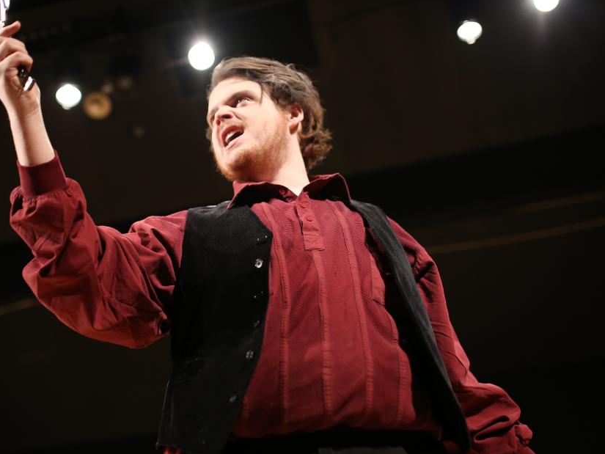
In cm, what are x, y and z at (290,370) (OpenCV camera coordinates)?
(-2, 23, 108)

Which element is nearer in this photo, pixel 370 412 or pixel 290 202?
pixel 370 412

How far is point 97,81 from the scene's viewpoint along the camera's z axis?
3.22 m

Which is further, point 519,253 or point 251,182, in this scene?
point 519,253

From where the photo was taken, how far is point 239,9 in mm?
2991

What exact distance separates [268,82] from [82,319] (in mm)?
919

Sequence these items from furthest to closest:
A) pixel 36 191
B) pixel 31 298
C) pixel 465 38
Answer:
pixel 31 298 → pixel 465 38 → pixel 36 191

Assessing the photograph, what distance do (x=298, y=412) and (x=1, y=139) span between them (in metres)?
2.80

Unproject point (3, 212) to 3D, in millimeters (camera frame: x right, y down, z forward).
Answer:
(-1604, -79, 3458)

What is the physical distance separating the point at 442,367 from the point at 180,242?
552mm

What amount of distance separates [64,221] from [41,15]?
2.45 m

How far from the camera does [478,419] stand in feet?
4.34

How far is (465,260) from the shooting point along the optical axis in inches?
138

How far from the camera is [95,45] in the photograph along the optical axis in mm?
3075

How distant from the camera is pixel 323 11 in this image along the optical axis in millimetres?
3073

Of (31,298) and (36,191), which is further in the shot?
(31,298)

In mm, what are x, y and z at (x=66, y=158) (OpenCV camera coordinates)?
(-1223, -358, 3361)

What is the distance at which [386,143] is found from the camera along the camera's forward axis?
3331mm

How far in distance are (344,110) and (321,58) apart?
0.28 m

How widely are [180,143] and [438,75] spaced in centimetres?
131

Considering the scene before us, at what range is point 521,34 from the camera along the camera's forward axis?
3101 mm

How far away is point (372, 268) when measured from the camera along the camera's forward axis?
1.30 meters

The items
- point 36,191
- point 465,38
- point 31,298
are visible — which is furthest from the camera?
point 31,298
